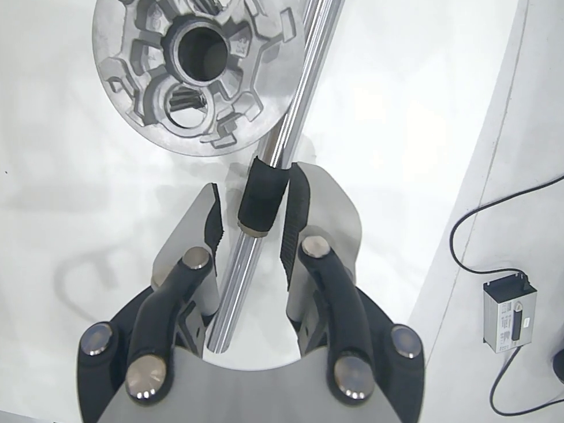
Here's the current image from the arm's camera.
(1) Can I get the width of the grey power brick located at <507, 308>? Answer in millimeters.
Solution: I'd put it at 144 millimeters.
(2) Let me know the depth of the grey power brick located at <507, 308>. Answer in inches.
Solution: The depth is 31.8 inches.
